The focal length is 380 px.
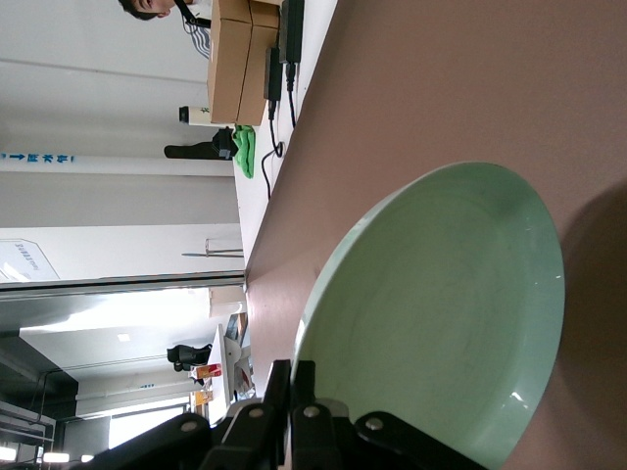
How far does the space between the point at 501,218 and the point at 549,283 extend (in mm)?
51

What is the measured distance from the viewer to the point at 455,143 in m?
0.306

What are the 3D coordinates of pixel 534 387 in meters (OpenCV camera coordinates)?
(0.118, 0.080, 0.203)

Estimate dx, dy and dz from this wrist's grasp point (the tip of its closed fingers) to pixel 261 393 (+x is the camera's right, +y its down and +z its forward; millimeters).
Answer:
(-154, 394, 958)

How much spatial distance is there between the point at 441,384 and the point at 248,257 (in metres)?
1.069

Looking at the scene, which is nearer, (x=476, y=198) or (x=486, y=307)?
(x=476, y=198)

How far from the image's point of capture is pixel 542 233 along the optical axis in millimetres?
185

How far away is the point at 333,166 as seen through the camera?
54.6 cm

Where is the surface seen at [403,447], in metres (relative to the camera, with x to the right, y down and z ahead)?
(0.023, 0.054, 0.098)

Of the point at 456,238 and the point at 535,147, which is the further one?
the point at 535,147

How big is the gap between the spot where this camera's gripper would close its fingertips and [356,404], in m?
0.032

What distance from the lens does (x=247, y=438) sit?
10.4cm

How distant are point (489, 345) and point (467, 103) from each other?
0.614 ft

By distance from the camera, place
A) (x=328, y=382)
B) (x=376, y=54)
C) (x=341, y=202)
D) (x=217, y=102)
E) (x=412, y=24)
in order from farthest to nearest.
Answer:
(x=217, y=102) → (x=341, y=202) → (x=376, y=54) → (x=412, y=24) → (x=328, y=382)

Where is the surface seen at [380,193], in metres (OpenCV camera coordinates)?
(0.071, -0.051, 0.421)

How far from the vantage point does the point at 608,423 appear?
0.204 metres

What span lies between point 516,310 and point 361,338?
92 mm

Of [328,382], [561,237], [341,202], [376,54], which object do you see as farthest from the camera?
[341,202]

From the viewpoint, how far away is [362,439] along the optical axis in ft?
0.348

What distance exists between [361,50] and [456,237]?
358 mm

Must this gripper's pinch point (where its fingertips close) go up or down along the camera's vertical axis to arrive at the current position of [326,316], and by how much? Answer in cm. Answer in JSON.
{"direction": "up", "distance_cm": 3.1}

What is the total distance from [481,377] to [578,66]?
7.13 inches

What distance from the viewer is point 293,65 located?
2.366ft

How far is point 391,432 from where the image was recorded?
105mm

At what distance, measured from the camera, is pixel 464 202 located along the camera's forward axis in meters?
0.167

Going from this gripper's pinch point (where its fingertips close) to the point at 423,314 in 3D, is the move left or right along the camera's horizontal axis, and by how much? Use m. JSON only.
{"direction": "right", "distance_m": 0.062}

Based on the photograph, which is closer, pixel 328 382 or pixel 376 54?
pixel 328 382
